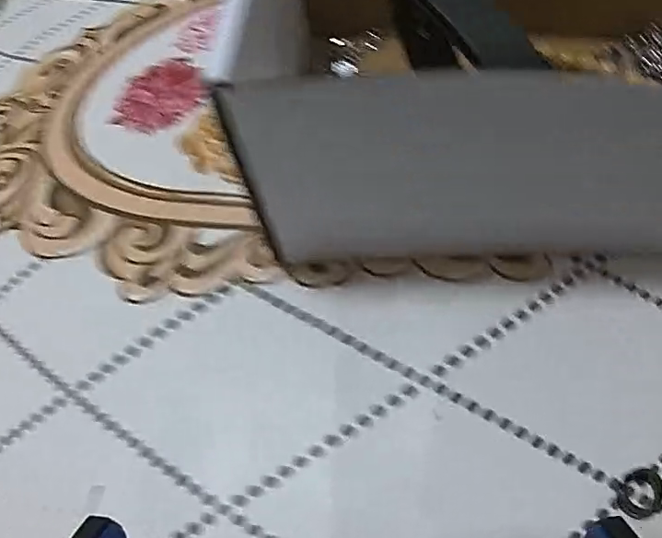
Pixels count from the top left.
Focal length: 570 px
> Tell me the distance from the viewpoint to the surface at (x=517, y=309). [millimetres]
156 mm.
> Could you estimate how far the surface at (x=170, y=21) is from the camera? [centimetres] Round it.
26 cm.
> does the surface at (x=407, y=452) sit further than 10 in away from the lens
No.
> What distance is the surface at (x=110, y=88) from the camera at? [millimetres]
239 mm.
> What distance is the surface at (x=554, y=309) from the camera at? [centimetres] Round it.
15 cm.
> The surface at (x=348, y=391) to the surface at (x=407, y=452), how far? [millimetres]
23 mm.
